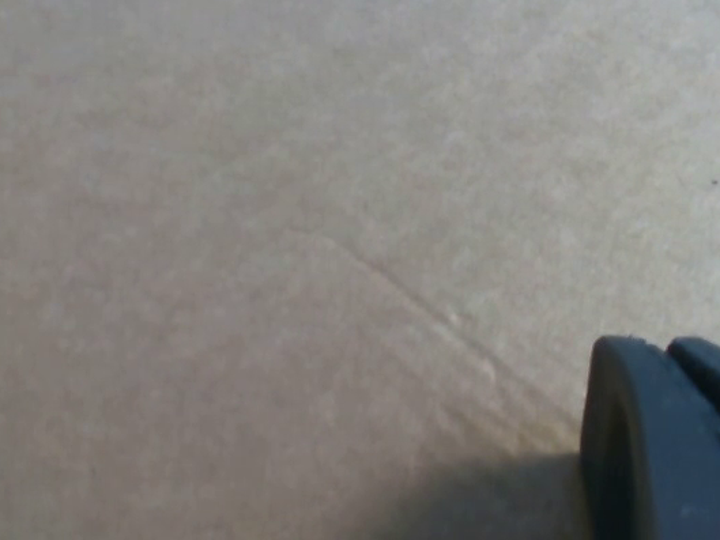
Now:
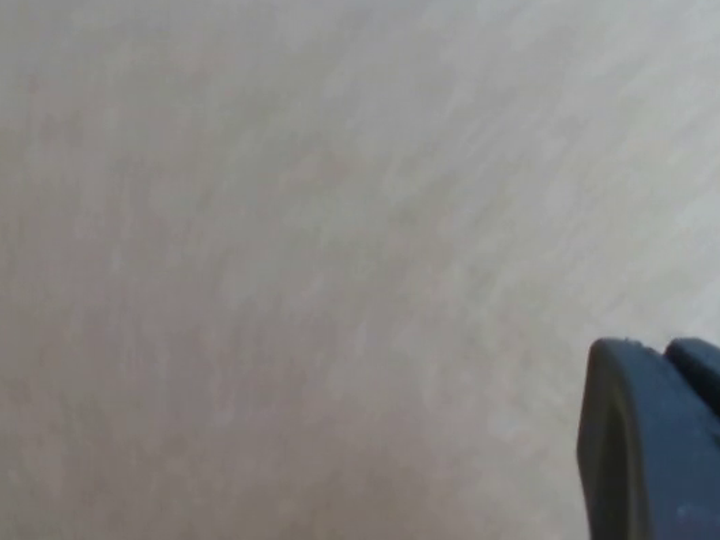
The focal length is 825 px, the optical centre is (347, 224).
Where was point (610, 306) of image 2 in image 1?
hidden
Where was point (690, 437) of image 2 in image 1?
on the gripper
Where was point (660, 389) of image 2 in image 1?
on the gripper
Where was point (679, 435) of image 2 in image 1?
on the gripper
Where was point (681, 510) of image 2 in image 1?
on the gripper
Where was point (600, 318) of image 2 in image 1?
hidden
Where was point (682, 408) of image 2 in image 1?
on the gripper
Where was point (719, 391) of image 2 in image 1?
on the gripper
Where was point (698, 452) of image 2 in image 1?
on the gripper
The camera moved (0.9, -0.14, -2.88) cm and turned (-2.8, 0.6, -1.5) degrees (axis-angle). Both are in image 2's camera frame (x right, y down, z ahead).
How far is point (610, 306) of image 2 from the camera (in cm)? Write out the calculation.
Match in image 1: hidden, so can't triangulate
Depth ≈ 32.2 cm
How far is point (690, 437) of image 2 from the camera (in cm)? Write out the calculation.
Match in image 1: it moves with the camera, so can't triangulate
Depth ≈ 9.0 cm
